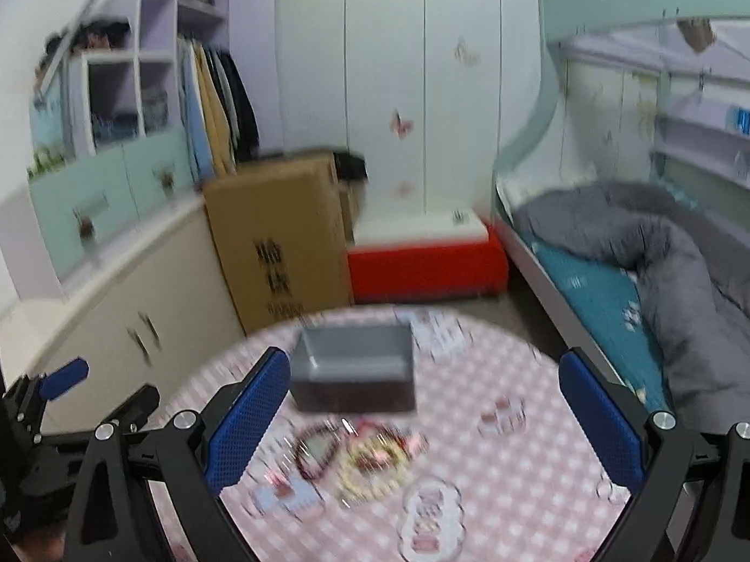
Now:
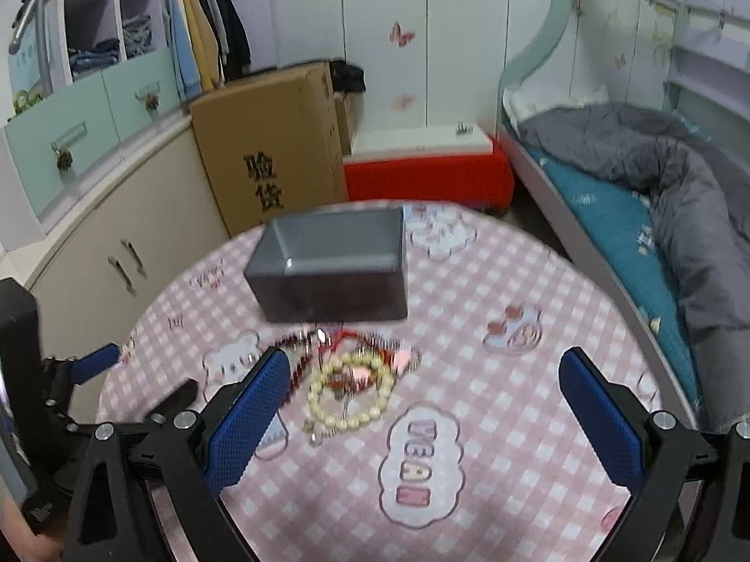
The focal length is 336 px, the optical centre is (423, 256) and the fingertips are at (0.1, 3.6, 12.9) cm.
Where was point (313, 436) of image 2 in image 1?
[345, 502]
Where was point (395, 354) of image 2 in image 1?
[408, 441]
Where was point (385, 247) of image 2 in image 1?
[397, 356]
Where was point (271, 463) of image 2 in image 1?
[311, 524]
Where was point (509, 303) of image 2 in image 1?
[500, 397]
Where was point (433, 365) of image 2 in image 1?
[439, 449]
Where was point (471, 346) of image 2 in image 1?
[469, 433]
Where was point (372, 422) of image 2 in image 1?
[392, 492]
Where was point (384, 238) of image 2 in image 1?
[397, 349]
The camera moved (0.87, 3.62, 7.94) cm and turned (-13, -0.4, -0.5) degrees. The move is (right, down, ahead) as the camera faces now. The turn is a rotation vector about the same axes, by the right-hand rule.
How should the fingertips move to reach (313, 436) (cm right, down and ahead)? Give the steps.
In image 1: (345, 502)
Lens distortion: too large to triangulate
Estimated depth ≈ 22.2 cm
Right of the camera ≈ -8.4 cm
Down from the camera ≈ 13.8 cm
From the fingertips = (right, down, depth) - fingertips = (-8.4, 13.8, 22.2) - (0.1, 3.6, 12.9) = (-8.5, 10.2, 9.3) cm
Between the fingers? no
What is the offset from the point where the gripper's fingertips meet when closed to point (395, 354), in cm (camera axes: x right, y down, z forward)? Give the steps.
In image 1: (408, 441)
Lens distortion: noticeable, but triangulation still works here
Without the rotation = (408, 441) rotated by (13, 0.4, 0.5) degrees = (410, 351)
Disparity in x = 410 - 395 = 15 px
Pixels from centre = 410 - 423 = -13 px
Depth = (focal length · move right - pixels from centre · move ahead) / disparity = (336 · 0.87 - (-13) · 7.94) / 15 = (292.32 - (-103.22)) / 15 = 395.54 / 15 = 26.4 cm
Right of the camera ≈ -2.2 cm
Down from the camera ≈ 7.9 cm
From the fingertips = (right, down, depth) - fingertips = (-2.2, 7.9, 26.4) - (0.1, 3.6, 12.9) = (-2.3, 4.3, 13.5) cm
Between the fingers? no
